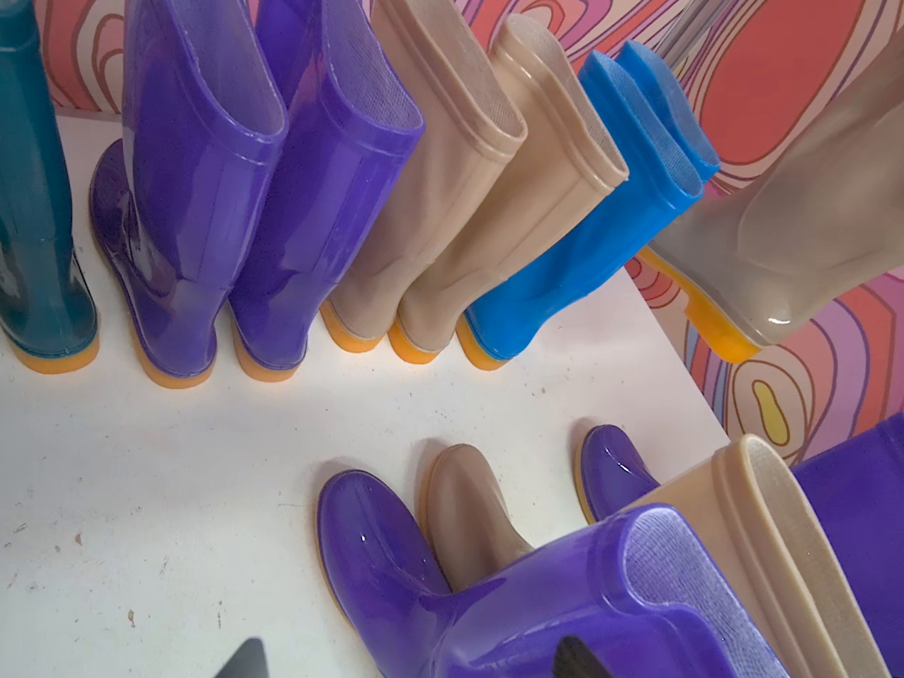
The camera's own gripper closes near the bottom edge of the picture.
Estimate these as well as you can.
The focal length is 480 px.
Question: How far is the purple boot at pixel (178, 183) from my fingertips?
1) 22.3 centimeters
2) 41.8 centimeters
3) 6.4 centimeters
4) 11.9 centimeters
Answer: 1

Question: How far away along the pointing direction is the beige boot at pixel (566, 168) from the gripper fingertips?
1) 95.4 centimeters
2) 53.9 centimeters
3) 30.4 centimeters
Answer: 3

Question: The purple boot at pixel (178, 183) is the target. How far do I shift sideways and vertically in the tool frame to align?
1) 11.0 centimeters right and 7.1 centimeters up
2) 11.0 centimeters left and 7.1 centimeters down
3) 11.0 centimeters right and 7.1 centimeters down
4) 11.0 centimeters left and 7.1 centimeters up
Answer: 4

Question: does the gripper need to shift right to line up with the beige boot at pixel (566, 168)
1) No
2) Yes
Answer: 2

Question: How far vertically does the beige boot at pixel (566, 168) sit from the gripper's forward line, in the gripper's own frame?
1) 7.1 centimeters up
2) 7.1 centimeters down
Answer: 1

